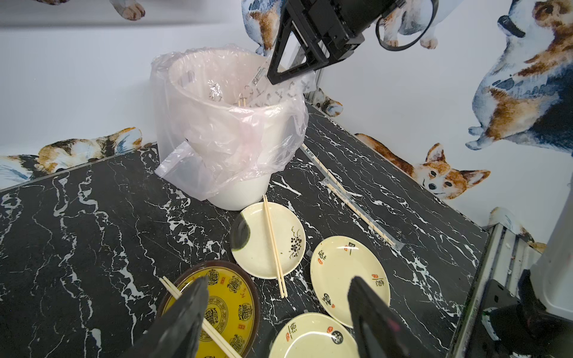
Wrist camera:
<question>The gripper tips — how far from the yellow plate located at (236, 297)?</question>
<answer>That's about 28.0cm.</answer>
